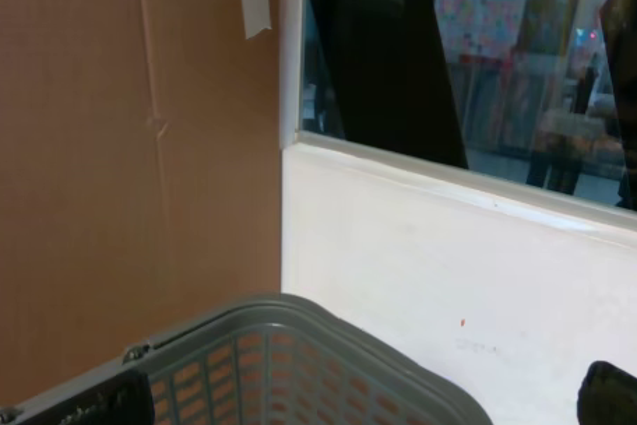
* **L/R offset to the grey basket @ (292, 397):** Left by 8.2 centimetres.
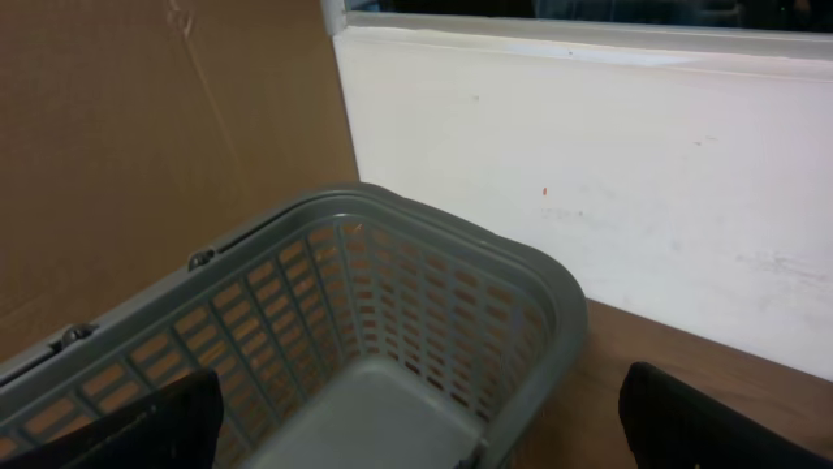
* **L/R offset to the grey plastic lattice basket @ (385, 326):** Left by 4.1 centimetres.
